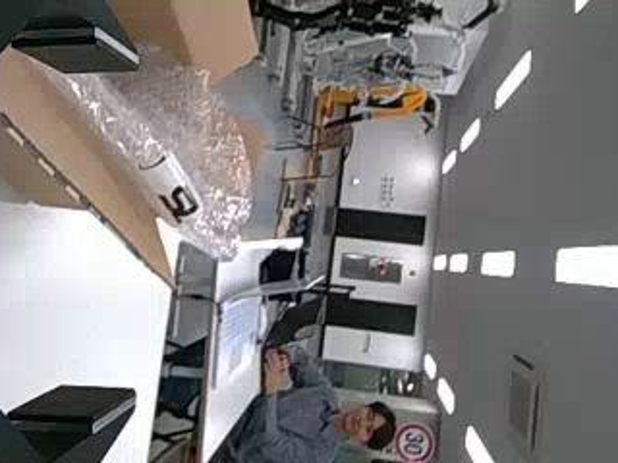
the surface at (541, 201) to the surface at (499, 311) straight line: 153 cm
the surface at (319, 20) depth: 298 cm
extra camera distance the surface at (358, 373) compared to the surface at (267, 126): 616 cm
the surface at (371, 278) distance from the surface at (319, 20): 737 cm
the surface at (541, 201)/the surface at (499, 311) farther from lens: the surface at (499, 311)
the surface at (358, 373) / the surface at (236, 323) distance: 951 cm
